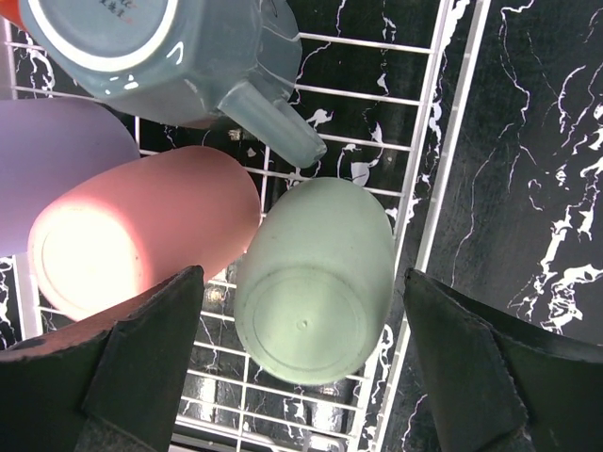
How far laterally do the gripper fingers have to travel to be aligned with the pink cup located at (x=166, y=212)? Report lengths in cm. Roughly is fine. left by 5 cm
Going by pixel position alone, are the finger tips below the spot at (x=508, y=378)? no
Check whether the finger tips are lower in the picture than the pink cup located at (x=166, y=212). yes
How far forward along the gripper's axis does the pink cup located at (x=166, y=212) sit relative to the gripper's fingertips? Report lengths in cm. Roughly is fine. 2 cm
